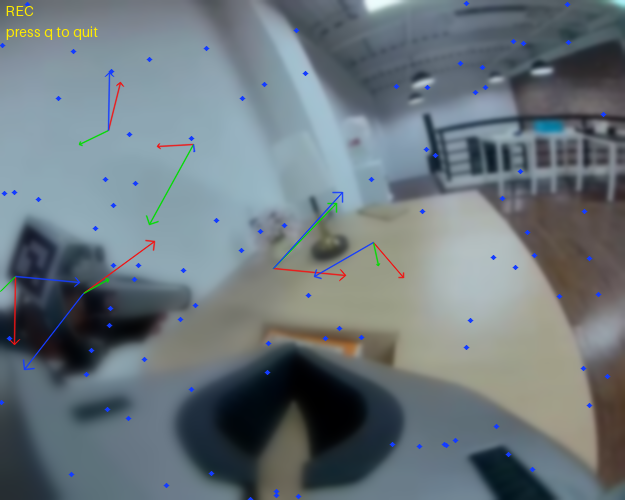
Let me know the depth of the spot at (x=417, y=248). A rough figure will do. 47 centimeters
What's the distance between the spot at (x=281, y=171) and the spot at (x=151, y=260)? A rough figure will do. 55 centimeters
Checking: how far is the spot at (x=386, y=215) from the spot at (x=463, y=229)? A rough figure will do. 30 centimeters
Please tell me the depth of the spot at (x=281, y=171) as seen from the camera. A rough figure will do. 51 centimeters
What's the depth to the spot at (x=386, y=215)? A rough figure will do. 71 centimeters
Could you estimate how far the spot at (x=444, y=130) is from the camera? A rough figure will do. 218 centimeters
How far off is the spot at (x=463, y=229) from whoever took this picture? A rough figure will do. 45 centimeters
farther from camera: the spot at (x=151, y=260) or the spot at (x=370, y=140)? the spot at (x=370, y=140)
